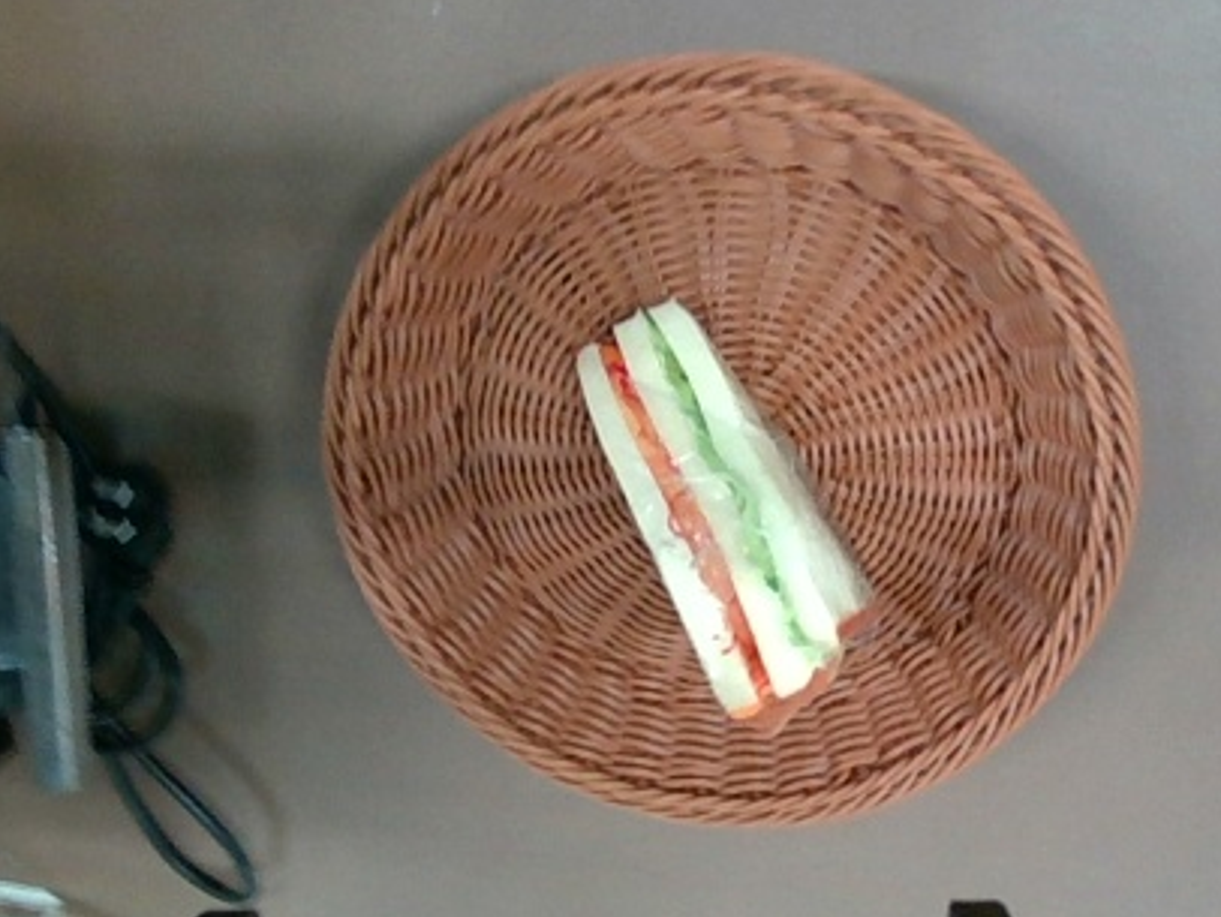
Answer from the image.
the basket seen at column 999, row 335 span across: 287 millimetres
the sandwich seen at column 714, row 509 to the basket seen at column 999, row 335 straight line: 130 millimetres
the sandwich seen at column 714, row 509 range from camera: 383 millimetres
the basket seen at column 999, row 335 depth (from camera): 430 millimetres
